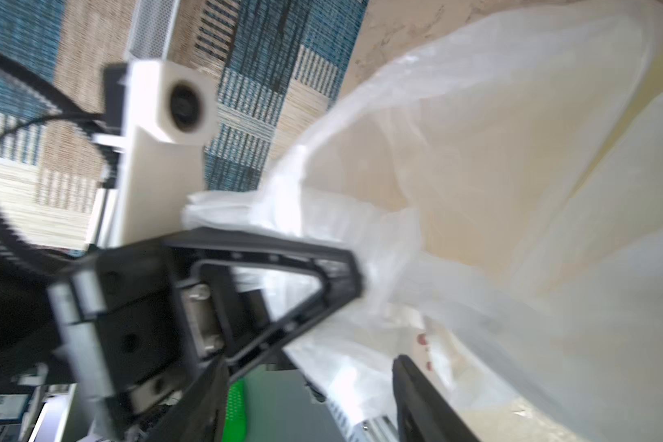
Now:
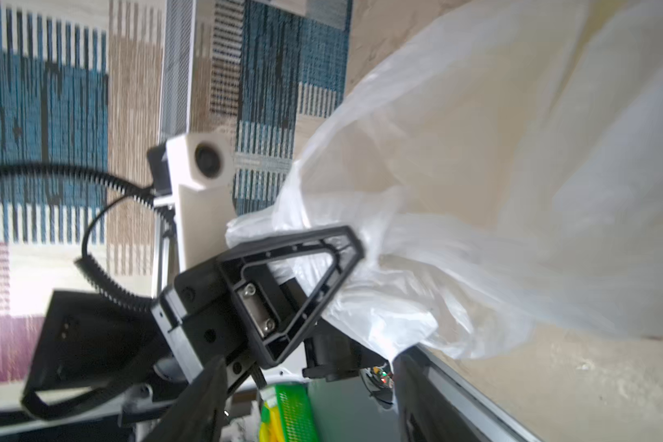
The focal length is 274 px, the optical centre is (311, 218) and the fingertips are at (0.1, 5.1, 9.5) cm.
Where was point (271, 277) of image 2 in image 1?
[231, 281]
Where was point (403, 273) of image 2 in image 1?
[401, 327]
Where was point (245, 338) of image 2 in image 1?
[177, 353]
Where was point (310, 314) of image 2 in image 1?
[272, 345]
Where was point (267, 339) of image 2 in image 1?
[209, 360]
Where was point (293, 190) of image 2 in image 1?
[289, 181]
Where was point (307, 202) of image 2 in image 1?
[304, 204]
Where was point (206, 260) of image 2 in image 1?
[149, 238]
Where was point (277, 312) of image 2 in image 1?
[231, 330]
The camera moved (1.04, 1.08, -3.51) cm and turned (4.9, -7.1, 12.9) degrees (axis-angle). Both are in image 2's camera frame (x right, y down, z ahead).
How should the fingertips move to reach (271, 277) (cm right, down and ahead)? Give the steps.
In image 1: (231, 281)
Lens distortion: small
Without the rotation = (231, 281) rotated by (-4.9, 7.1, -12.9) degrees = (283, 317)
Shift in y = 317 - 277 = 40 px
Pixels from centre = 317 - 218 = 99 px
Depth = (focal length * move down - pixels from centre * move ahead) / shift = (274 * 1.08 - 99 * (-3.51)) / 40 = (295.92 - (-347.49)) / 40 = 643.41 / 40 = 16.1 cm
Right of the camera ≈ -2.3 cm
Down from the camera ≈ 3.2 cm
Offset = (right, down, depth) - fingertips = (-2.3, 3.2, 16.1) - (0.1, 5.1, 9.5) = (-2.4, -1.9, 6.6) cm
If I closed now, would that point be between the fingertips? no
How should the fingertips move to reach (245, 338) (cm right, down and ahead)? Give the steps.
In image 1: (177, 353)
Lens distortion: small
Without the rotation = (177, 353) rotated by (-4.9, 7.1, -12.9) degrees = (247, 400)
Shift in y = 400 - 338 = 62 px
Pixels from centre = 400 - 218 = 182 px
Depth = (focal length * move down - pixels from centre * move ahead) / shift = (274 * 1.08 - 182 * (-3.51)) / 62 = (295.92 - (-638.82)) / 62 = 934.74 / 62 = 15.1 cm
Right of the camera ≈ -3.6 cm
Down from the camera ≈ 6.2 cm
Offset = (right, down, depth) - fingertips = (-3.6, 6.2, 15.1) - (0.1, 5.1, 9.5) = (-3.7, 1.1, 5.6) cm
If I closed now, would that point be between the fingertips? no
